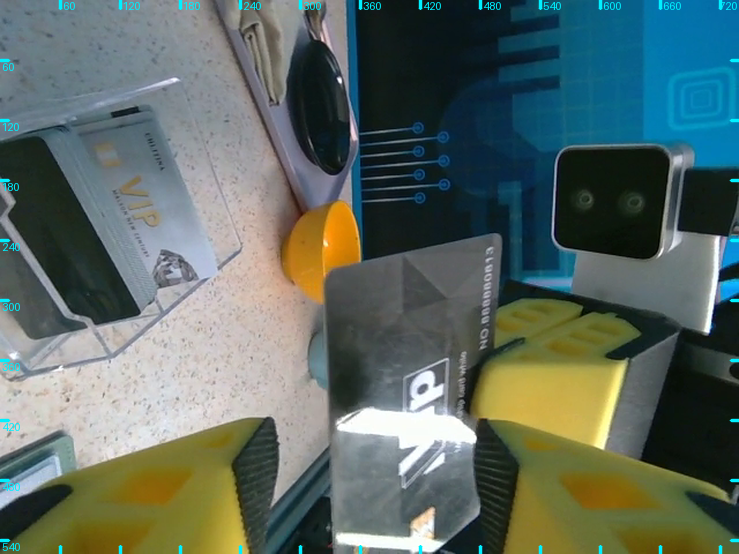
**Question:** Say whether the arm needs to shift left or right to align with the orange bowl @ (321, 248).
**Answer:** left

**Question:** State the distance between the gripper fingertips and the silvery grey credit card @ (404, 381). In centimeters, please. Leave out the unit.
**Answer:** 1.5

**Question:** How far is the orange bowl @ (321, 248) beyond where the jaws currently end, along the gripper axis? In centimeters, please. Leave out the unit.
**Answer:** 31.5

